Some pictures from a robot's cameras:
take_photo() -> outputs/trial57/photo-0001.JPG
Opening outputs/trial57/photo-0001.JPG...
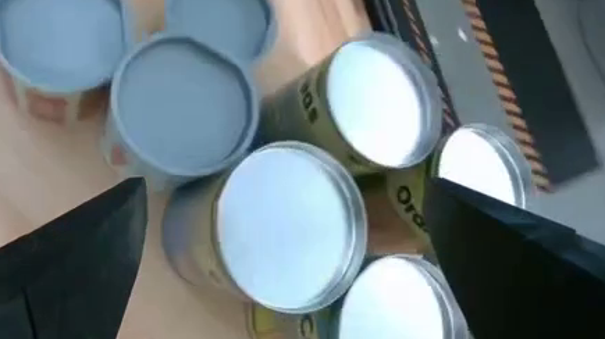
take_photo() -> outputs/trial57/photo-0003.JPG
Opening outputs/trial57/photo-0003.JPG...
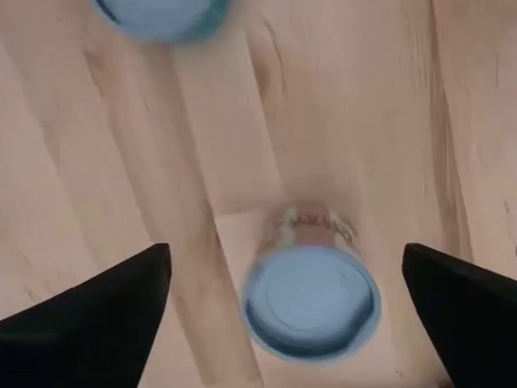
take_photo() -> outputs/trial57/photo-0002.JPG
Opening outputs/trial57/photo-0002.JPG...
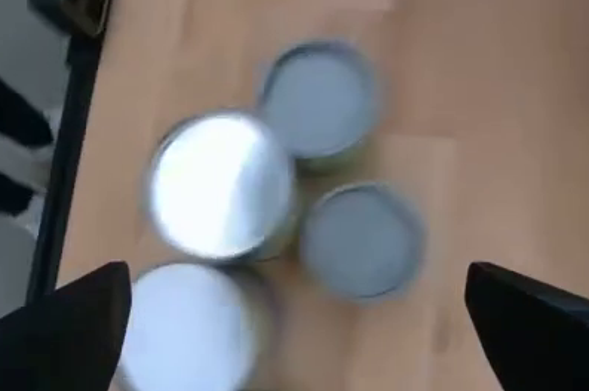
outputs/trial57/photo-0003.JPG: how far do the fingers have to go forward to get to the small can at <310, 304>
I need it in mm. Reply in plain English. 42 mm ahead.
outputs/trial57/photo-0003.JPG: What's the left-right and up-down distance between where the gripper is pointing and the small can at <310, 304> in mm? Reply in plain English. I'd say 14 mm to the right and 51 mm down.
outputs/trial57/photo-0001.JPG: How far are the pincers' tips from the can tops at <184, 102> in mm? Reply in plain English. The fingertips are 102 mm from the can tops at <184, 102>.
